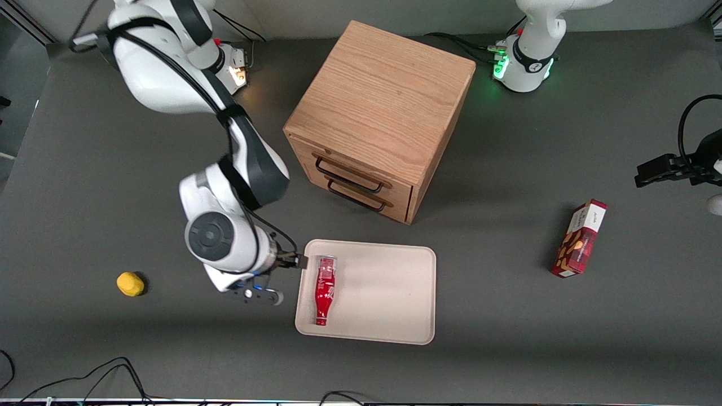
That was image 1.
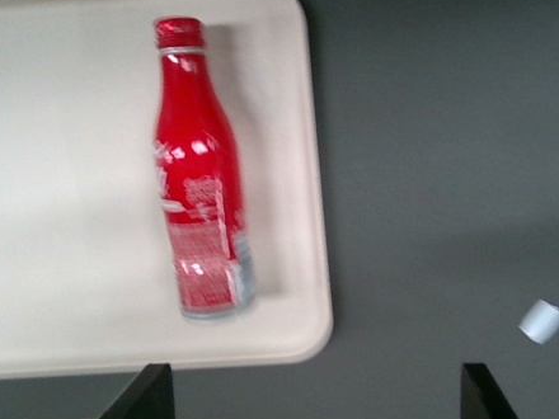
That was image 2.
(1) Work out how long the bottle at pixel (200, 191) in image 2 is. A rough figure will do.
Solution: 0.18 m
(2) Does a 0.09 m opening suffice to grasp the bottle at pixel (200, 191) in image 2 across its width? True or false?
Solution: true
